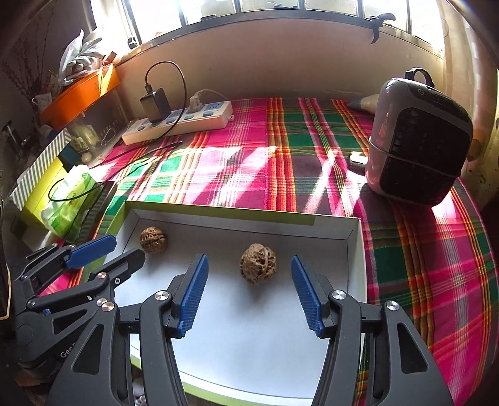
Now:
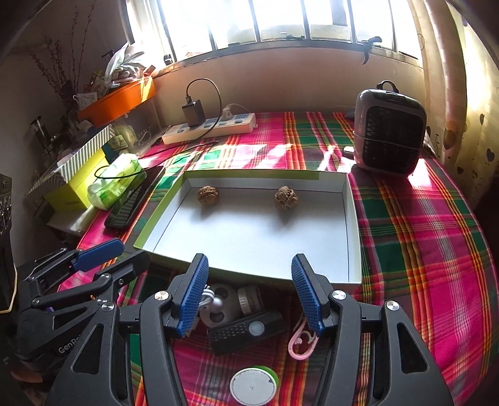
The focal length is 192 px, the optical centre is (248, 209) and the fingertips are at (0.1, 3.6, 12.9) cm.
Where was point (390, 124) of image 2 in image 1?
[426, 138]
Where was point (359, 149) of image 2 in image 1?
[376, 168]
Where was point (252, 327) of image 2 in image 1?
out of view
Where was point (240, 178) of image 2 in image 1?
[198, 216]
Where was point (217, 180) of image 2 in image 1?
[168, 215]
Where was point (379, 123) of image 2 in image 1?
[412, 134]
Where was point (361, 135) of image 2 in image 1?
[383, 148]
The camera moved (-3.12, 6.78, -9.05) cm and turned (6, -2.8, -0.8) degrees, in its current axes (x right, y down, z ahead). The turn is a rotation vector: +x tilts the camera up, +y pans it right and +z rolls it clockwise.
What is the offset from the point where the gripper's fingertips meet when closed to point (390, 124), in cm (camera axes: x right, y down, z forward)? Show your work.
In image 1: (426, 138)
Lens distortion: too large to triangulate
Depth by eye ≈ 18.9 cm
Right of the camera ≈ 19.4 cm
Down from the camera ≈ -11.5 cm
From the fingertips = (right, down, depth) - fingertips = (19.4, -11.5, 18.9) - (0.1, 3.6, 12.9) = (19.3, -15.1, 6.0) cm
Between the fingers? no
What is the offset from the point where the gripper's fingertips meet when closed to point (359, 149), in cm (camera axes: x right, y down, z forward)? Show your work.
In image 1: (376, 168)
Lens distortion: too large to triangulate
Depth by eye ≈ 24.5 cm
Right of the camera ≈ 16.8 cm
Down from the camera ≈ -9.0 cm
From the fingertips = (right, down, depth) - fingertips = (16.8, -9.0, 24.5) - (0.1, 3.6, 12.9) = (16.7, -12.6, 11.6) cm
Between the fingers? no
